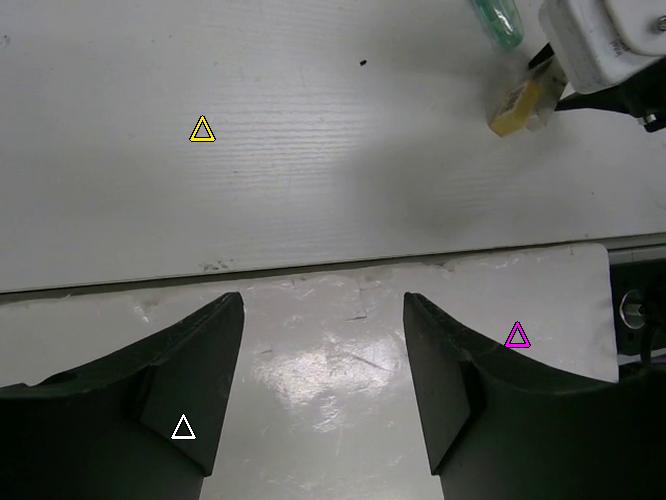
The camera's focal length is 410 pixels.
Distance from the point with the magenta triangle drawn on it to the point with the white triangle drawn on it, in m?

~0.246 meters

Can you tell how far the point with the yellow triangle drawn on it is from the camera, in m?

~0.216 meters

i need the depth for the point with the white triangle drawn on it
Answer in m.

~0.095 meters

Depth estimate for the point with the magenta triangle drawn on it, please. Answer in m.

~0.280 meters

